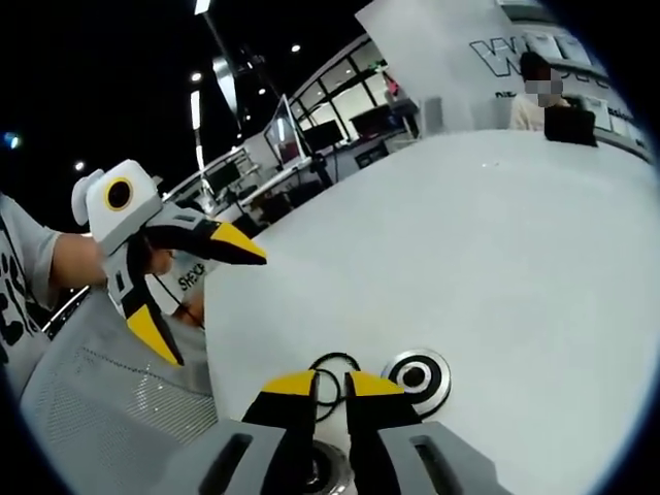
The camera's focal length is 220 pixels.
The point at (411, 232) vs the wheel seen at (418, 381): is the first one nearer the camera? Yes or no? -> No.
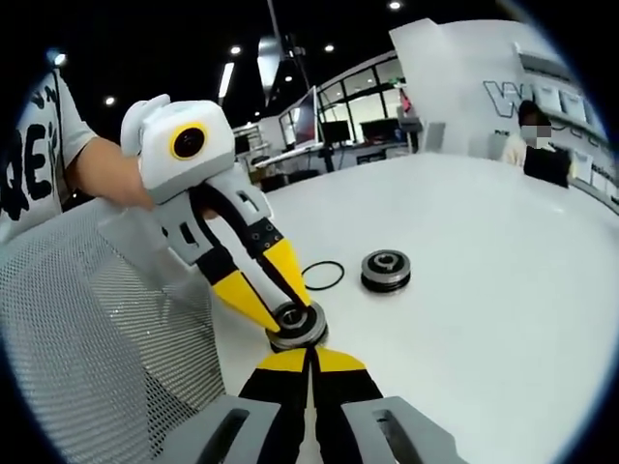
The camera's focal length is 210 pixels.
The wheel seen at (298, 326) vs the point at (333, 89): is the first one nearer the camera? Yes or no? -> Yes.
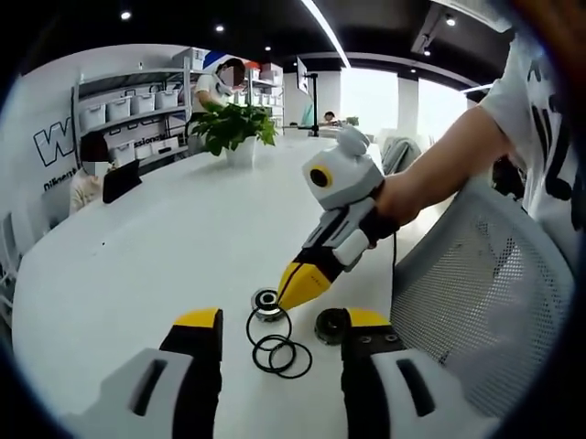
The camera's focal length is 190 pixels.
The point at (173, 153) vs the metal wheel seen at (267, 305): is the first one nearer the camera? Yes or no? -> No.
